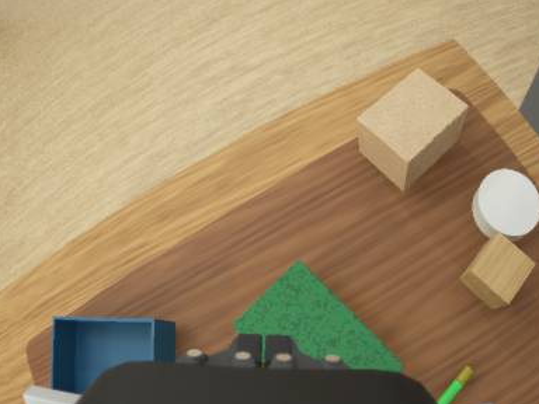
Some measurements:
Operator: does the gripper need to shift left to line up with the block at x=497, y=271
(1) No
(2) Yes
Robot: 1
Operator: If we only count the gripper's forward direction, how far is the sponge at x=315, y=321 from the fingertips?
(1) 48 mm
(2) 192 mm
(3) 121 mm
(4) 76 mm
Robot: 3
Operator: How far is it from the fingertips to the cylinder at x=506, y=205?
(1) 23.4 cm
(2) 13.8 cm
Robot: 1
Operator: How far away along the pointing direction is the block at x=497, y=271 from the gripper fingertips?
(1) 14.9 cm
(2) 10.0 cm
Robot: 2
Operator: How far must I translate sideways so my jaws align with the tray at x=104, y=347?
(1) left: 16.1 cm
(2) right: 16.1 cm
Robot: 1
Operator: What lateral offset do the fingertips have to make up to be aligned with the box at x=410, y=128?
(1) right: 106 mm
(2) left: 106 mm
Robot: 1
